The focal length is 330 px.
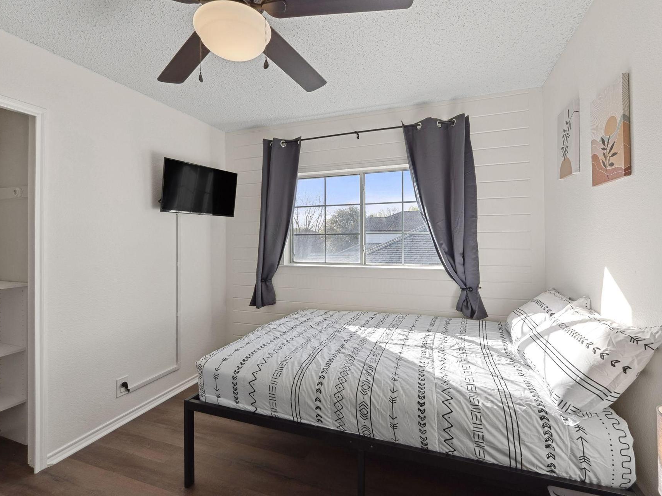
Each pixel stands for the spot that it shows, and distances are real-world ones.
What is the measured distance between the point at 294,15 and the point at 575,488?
223cm

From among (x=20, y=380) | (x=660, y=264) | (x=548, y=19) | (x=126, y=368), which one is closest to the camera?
(x=660, y=264)

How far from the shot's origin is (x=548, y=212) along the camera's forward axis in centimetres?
257

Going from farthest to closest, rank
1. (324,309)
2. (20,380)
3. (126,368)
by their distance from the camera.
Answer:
1. (324,309)
2. (126,368)
3. (20,380)

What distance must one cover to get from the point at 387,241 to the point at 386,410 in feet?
6.27

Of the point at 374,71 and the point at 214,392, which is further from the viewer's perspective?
the point at 374,71

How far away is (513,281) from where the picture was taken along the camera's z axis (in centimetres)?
277

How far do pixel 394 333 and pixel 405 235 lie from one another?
1.11 meters

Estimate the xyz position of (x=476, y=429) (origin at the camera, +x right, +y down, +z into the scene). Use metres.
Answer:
(0.62, 0.78, 1.39)

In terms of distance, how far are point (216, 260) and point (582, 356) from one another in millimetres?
3329

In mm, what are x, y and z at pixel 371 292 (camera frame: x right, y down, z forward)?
(401, 435, 3205)

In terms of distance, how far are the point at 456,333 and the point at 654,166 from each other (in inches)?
59.5

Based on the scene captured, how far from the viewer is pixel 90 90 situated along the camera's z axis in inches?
96.2

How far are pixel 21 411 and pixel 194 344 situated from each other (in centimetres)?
130

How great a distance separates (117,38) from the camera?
2.05m

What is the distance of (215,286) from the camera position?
12.1ft

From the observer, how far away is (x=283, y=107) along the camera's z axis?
3.10 metres

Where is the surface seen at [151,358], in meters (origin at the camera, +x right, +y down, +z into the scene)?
(-1.58, 0.98, 2.93)

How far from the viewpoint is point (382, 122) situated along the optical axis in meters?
3.14

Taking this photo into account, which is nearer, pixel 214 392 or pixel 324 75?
pixel 214 392

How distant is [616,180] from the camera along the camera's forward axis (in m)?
1.51

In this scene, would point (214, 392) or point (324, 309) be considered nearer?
point (214, 392)

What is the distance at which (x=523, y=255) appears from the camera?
275 centimetres
